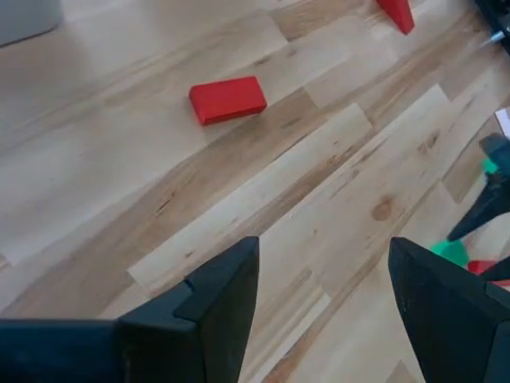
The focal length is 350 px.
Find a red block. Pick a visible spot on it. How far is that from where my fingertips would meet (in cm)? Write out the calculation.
Where the fingertips would meet: at (330, 255), depth ≈ 11.0 cm
Red block: at (226, 100), depth ≈ 29.5 cm
Forward = object depth - fingertip depth = 29.5 - 11.0 = 18.5 cm
Right of the fingertips ≈ -7.2 cm
Down from the fingertips ≈ -10.0 cm
Total distance = sqrt(forward^2 + right^2 + down^2) = sqrt(18.5^2 + (-7.2)^2 + (-10.0)^2) = 22.2 cm
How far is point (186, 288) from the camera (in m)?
0.070
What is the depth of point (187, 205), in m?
0.275
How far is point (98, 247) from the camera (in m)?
0.241
